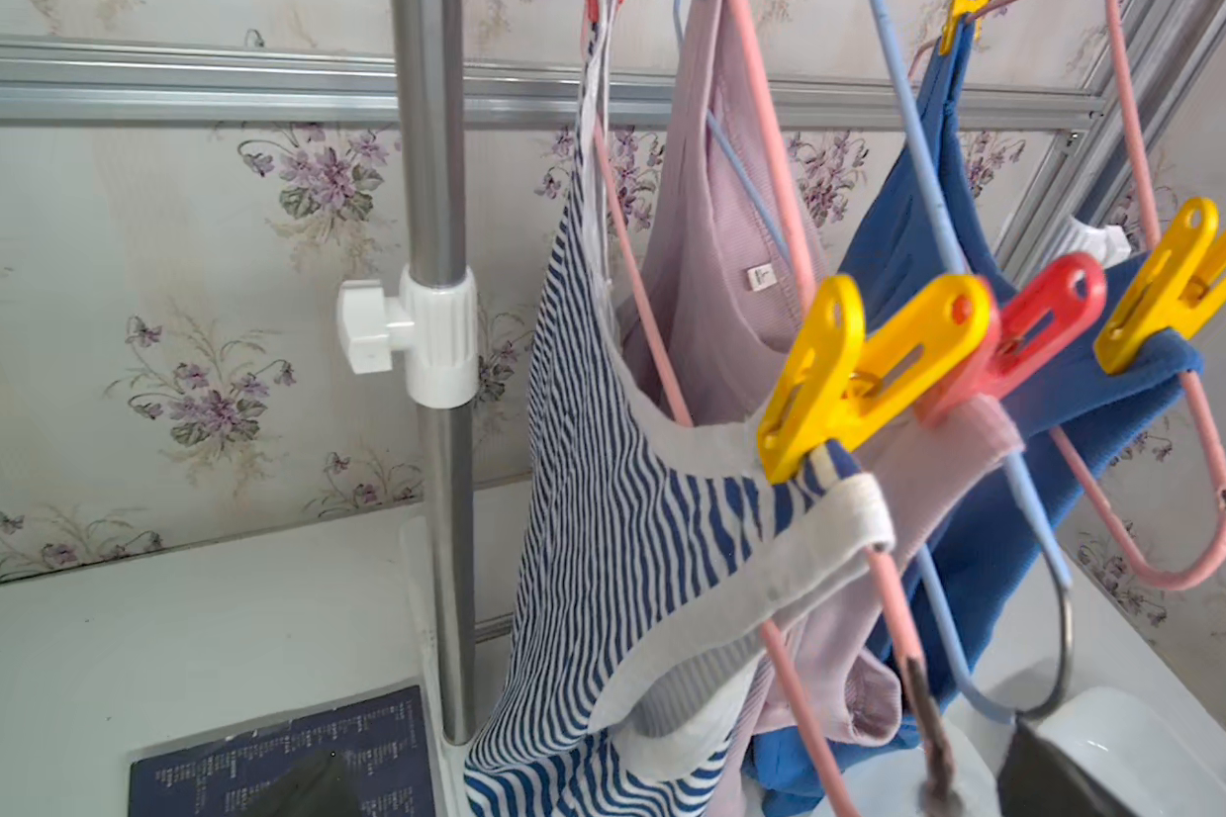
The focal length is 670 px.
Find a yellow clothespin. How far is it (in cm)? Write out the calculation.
Location: (1192, 274)
Edges: (1153, 250), (1218, 309)
Apparent size = √((1218 - 1153)² + (309 - 250)²) = 88 px
Real size ≈ 2.4 cm
Distance from the camera = focal length · real size / apparent size = 670 · 2.4 / 88 = 18.3 cm
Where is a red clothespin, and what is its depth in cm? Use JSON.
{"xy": [1054, 312], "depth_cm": 16.1}
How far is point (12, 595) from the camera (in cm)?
52.4
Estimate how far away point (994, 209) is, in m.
0.817
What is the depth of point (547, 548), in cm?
29.7
